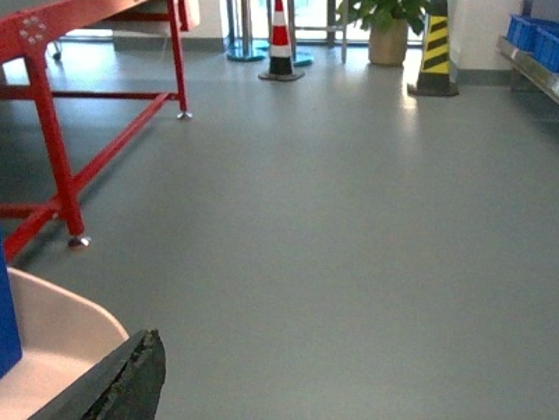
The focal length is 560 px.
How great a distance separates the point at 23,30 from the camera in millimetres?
1718

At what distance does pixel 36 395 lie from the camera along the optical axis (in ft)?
0.872

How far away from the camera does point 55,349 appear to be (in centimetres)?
29.0

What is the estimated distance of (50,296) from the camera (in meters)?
0.295

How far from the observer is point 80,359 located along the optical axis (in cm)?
28.5

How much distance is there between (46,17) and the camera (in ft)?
6.036

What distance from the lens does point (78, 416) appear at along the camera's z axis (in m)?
0.077
